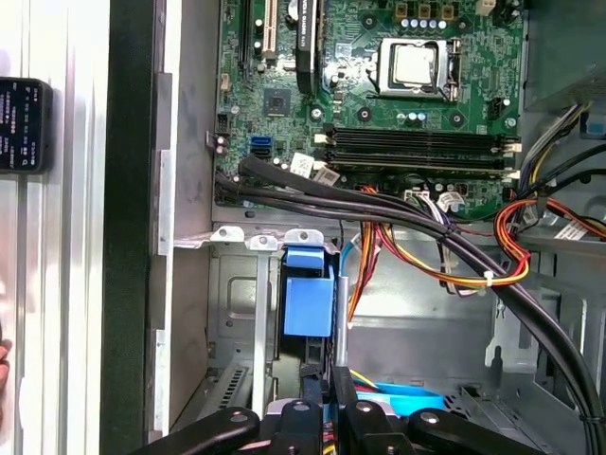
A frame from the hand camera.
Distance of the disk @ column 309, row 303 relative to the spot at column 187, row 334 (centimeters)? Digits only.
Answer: 13.0
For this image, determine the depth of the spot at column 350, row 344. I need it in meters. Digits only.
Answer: 0.324
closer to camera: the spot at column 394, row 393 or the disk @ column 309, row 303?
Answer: disk @ column 309, row 303
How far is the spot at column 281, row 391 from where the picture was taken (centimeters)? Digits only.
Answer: 17.3
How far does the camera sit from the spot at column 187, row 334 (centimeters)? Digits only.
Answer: 25.9
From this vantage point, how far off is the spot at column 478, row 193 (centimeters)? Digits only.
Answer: 30.4
